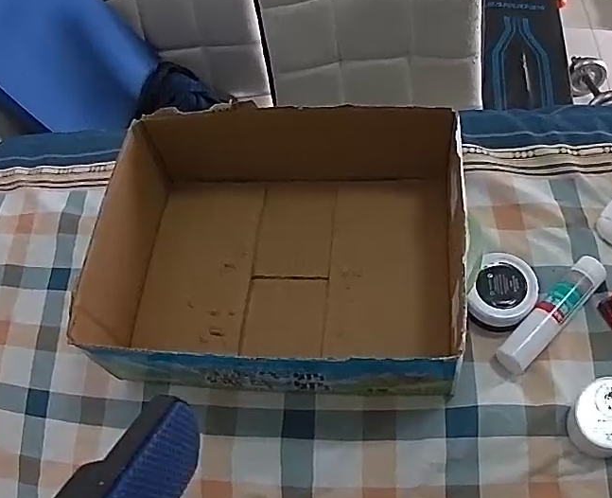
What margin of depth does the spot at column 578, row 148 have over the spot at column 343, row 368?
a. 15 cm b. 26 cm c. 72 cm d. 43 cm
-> a
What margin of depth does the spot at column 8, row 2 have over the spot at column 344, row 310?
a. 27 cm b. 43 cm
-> a
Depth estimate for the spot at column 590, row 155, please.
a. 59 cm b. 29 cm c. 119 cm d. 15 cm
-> a
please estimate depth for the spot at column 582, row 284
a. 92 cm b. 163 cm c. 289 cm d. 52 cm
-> d
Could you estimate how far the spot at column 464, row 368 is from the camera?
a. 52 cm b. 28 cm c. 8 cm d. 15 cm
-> a
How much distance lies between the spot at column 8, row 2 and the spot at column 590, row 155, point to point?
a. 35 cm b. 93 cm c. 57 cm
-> b
